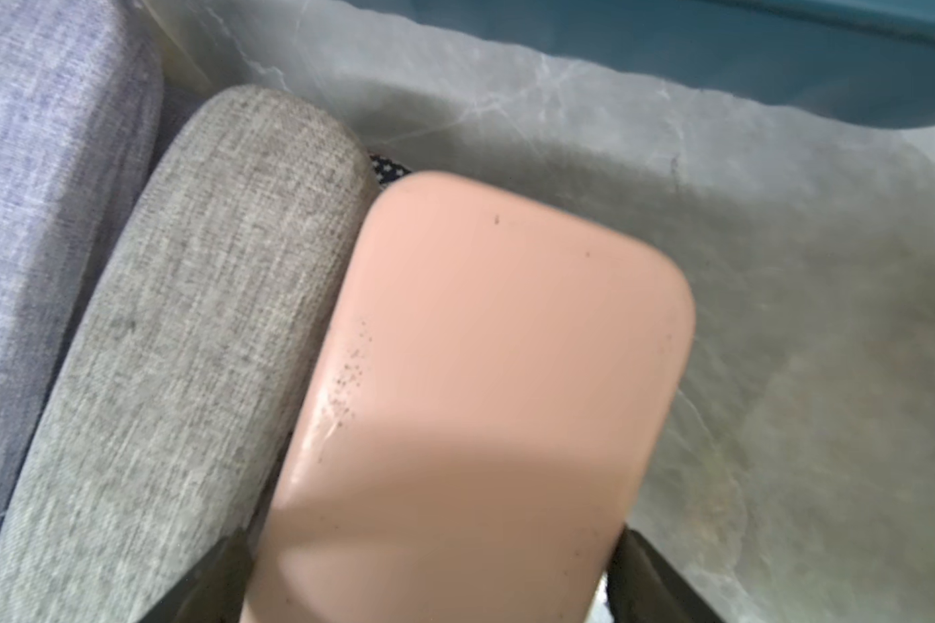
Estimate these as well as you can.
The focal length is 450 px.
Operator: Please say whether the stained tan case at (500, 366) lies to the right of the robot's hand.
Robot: yep
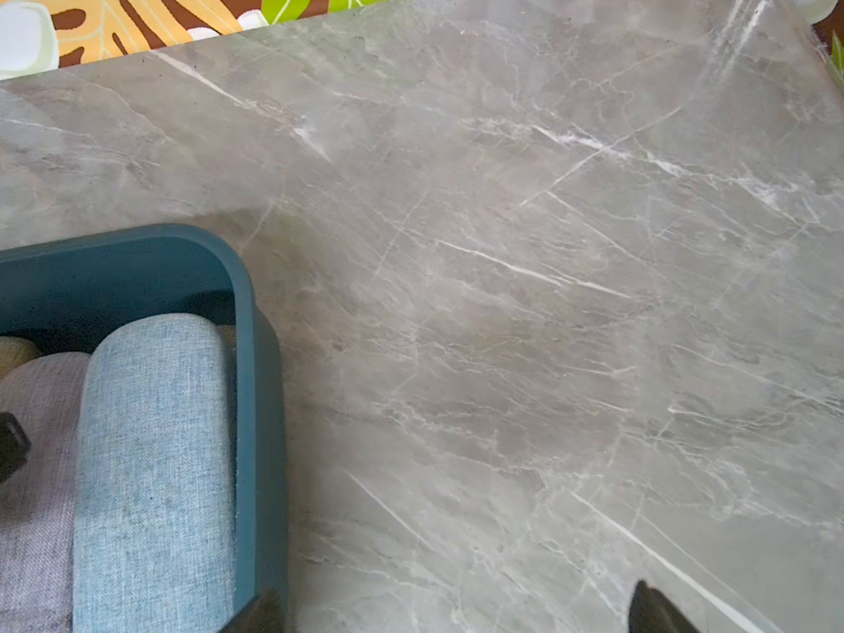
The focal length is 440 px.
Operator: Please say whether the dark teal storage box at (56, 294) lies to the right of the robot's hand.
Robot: nope
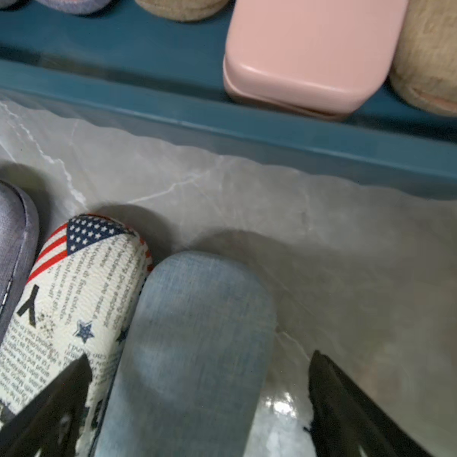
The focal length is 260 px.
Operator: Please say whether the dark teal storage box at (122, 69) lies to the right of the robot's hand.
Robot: nope
